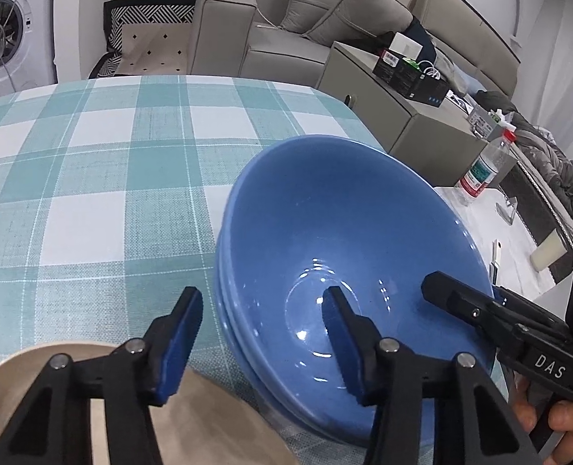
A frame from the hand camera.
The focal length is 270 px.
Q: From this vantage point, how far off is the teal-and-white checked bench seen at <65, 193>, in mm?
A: 188 mm
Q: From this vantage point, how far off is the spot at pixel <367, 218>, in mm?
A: 187 mm
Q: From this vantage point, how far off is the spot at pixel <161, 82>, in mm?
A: 337 mm
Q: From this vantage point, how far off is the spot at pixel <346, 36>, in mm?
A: 1034 mm
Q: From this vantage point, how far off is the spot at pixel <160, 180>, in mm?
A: 233 mm
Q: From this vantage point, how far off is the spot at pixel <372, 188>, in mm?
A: 179 mm
